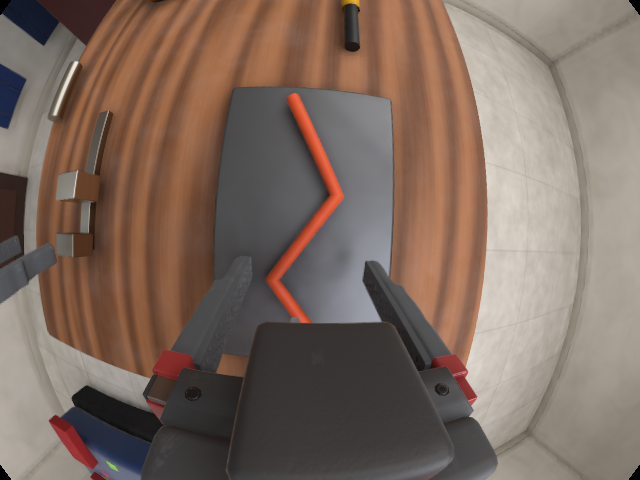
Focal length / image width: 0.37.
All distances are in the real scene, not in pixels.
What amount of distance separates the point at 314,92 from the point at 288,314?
0.674 feet

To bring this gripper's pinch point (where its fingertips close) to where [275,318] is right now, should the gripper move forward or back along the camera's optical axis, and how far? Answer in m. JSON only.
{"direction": "forward", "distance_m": 0.029}

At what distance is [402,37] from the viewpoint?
0.700 feet

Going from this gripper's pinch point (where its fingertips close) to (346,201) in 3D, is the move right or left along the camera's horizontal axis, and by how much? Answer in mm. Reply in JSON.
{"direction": "right", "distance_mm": 31}

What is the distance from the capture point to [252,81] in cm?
20.0

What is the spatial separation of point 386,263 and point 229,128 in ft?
0.616

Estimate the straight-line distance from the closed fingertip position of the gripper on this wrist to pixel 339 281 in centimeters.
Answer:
4.4

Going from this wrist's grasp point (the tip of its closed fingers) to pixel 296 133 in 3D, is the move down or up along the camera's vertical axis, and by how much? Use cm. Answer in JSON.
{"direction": "up", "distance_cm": 11.5}

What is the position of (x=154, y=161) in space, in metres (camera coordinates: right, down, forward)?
(-0.172, -0.081, 0.193)

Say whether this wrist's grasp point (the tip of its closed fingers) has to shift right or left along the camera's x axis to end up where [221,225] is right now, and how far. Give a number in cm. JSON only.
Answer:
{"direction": "left", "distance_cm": 7.6}

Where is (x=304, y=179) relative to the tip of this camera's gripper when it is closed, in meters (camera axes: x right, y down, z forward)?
(-0.005, -0.072, 0.028)

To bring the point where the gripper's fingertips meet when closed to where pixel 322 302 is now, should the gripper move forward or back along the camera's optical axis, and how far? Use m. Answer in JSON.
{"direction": "forward", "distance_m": 0.032}

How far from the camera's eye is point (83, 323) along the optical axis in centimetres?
18.6

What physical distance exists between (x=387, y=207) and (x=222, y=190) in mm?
145

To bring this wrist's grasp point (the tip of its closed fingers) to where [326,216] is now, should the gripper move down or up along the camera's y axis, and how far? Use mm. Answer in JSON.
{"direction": "up", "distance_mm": 40}

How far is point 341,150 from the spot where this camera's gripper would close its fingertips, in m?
0.108

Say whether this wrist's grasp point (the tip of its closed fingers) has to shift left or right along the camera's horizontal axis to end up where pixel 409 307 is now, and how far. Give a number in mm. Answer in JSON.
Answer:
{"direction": "right", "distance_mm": 53}

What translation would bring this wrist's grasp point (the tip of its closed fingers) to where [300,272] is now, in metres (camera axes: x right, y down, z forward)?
(-0.008, 0.006, 0.030)

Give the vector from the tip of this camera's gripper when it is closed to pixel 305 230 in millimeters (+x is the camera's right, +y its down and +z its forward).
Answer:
(-3, -29, 17)

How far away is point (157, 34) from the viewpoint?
182mm
